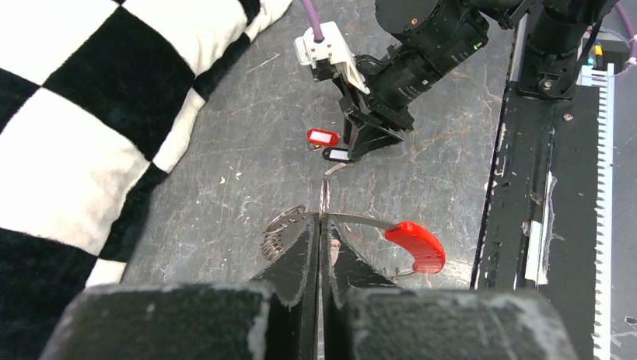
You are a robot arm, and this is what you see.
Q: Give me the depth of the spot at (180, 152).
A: The spot at (180, 152) sits about 515 millimetres away.
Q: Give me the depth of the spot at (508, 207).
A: The spot at (508, 207) sits about 398 millimetres away.
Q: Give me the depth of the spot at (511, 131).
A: The spot at (511, 131) sits about 441 millimetres away.
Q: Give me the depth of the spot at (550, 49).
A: The spot at (550, 49) sits about 460 millimetres away.
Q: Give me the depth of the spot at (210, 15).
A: The spot at (210, 15) sits about 515 millimetres away.
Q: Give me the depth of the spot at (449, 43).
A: The spot at (449, 43) sits about 297 millimetres away.
